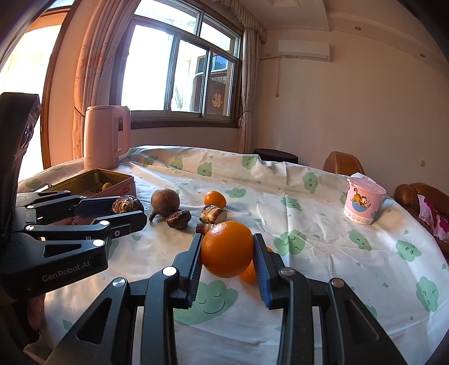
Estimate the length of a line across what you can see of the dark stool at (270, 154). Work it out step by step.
Actual size ≈ 57.0 cm
Edges: (253, 153), (298, 158)
Size in the image = √((298 − 253)² + (158 − 153)²) = 45 px
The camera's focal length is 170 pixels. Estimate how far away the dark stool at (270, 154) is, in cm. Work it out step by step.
Distance from the camera = focal length × actual size / size in the image = 170 × 57.0 / 45 = 215.3 cm
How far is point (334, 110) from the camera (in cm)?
182.4
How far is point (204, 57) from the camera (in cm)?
156.8
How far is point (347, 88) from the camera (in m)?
1.59
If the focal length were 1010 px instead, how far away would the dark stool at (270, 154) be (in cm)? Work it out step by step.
Distance from the camera = focal length × actual size / size in the image = 1010 × 57.0 / 45 = 1279.3 cm
